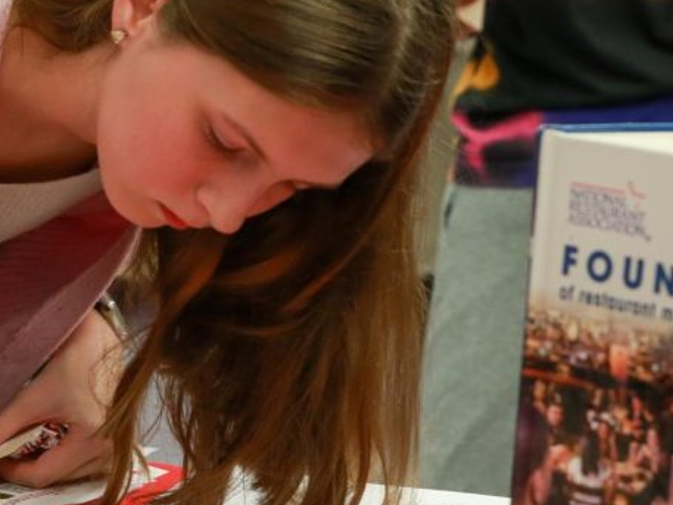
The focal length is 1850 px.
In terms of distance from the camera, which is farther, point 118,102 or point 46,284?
point 46,284

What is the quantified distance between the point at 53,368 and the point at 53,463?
0.37 feet

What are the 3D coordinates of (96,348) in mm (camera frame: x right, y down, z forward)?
(-193, 77, 1485)

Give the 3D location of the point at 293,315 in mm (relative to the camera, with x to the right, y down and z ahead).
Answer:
(-32, 47, 1362)

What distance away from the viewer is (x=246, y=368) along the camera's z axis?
1.37 metres

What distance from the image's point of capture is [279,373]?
1343 mm

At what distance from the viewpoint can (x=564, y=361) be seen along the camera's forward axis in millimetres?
906

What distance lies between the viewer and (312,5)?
1.16 metres

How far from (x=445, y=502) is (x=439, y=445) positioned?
103cm

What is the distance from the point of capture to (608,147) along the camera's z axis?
34.3 inches

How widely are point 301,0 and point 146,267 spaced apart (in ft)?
1.23

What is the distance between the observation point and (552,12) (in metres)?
2.13

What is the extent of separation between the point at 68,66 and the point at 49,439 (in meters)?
0.29

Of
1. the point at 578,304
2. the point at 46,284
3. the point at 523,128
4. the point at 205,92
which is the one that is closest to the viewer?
the point at 578,304

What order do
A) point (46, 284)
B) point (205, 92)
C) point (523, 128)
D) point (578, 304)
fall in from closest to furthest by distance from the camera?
point (578, 304) → point (205, 92) → point (46, 284) → point (523, 128)

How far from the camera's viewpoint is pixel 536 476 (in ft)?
3.03

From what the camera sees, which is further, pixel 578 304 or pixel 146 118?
pixel 146 118

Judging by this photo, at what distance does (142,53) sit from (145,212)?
0.11 metres

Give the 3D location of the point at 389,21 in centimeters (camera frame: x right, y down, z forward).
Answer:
(3, -15, 119)

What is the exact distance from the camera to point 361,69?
3.87 ft

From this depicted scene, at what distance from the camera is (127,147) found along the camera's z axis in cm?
122

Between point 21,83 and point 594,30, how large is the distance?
3.29ft

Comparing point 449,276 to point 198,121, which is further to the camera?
point 449,276
